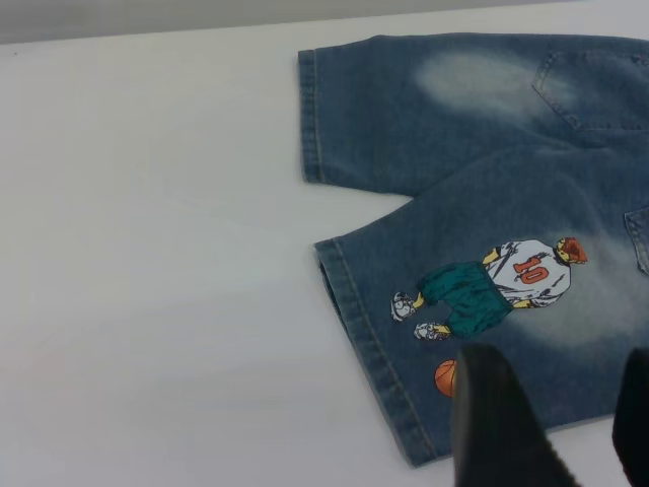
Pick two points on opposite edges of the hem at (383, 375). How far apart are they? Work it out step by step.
Actual size ≈ 19.6 cm
Endpoints: (321, 242), (424, 463)
Apparent size = √((424 - 321)² + (463 - 242)²) = 244 px
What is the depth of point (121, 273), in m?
0.505
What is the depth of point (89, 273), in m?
0.504
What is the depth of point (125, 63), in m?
0.654
